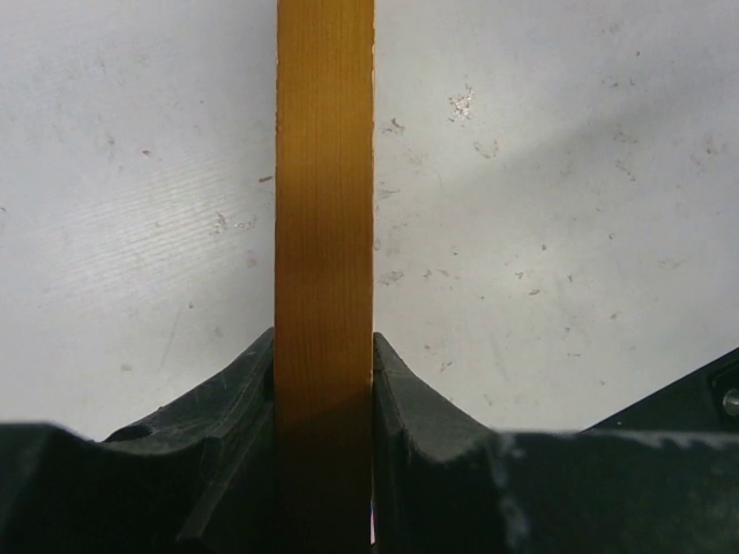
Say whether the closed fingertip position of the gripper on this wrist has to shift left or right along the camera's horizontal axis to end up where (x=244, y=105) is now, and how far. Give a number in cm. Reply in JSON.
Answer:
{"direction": "left", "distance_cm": 9.2}

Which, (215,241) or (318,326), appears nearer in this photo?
(318,326)

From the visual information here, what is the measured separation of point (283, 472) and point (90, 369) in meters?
0.355

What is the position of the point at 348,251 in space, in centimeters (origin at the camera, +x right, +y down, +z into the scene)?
(-0.4, -0.5, 10.0)

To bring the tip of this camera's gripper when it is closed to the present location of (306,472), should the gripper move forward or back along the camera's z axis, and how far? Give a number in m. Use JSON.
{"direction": "back", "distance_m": 0.044}

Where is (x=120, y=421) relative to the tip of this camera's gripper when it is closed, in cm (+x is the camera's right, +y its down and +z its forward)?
(-19.3, 10.1, 25.0)

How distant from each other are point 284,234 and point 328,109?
27mm

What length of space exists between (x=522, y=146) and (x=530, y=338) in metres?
0.187

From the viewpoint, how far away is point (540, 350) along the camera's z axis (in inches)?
19.78

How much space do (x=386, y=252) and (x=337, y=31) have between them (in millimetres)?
356

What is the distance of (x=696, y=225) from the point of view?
546 millimetres

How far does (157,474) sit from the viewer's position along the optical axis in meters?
0.045

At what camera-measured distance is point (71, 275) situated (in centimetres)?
38.3

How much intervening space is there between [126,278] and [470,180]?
314mm

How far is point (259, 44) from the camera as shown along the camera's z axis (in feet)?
1.359

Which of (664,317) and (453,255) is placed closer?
(453,255)

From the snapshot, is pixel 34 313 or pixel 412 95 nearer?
pixel 34 313

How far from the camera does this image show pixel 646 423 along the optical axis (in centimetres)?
54.0

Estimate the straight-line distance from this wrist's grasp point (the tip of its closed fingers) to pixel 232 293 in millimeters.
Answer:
289

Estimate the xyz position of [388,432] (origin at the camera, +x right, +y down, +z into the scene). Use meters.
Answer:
(0.003, 0.025, 0.081)

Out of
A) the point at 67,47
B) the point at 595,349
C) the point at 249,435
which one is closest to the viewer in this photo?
the point at 249,435

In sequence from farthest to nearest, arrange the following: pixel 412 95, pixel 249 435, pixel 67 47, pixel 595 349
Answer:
pixel 595 349
pixel 412 95
pixel 67 47
pixel 249 435

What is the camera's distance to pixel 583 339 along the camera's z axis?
515 millimetres

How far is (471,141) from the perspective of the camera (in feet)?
1.543

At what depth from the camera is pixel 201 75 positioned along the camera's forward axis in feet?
1.322

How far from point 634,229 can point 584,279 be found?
78 millimetres

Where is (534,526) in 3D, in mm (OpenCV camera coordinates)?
(10, 15, 30)
